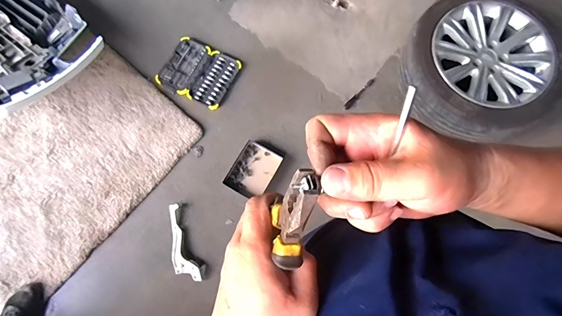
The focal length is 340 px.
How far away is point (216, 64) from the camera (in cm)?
158.7

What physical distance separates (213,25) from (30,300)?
140.1 cm

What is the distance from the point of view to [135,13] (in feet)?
5.245

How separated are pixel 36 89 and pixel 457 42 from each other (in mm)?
1549

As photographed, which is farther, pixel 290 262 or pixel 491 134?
pixel 491 134

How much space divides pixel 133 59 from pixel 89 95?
26.0cm

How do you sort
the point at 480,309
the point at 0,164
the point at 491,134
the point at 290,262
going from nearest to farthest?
the point at 480,309 → the point at 290,262 → the point at 491,134 → the point at 0,164

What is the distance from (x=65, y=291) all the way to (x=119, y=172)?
506mm

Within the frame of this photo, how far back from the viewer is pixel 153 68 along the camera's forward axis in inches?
62.33

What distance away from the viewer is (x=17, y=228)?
55.52 inches

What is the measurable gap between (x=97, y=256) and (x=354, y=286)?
4.551 feet

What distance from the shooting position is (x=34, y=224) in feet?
4.629

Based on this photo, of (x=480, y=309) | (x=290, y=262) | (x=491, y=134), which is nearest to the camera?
(x=480, y=309)

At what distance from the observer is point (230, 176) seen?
4.711 ft

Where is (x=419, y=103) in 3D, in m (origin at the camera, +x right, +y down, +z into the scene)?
(0.564, -0.222, 1.388)

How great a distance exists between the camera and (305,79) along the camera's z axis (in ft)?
5.195

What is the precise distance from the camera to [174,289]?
1.335 m

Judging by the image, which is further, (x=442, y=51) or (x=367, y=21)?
(x=367, y=21)

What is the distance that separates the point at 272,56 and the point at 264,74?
10.3 cm

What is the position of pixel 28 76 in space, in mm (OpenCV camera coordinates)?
(-879, -284, 1179)

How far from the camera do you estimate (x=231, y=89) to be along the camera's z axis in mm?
1559

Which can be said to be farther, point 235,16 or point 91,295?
point 235,16

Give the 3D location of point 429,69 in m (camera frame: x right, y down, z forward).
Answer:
(0.581, -0.346, 1.331)
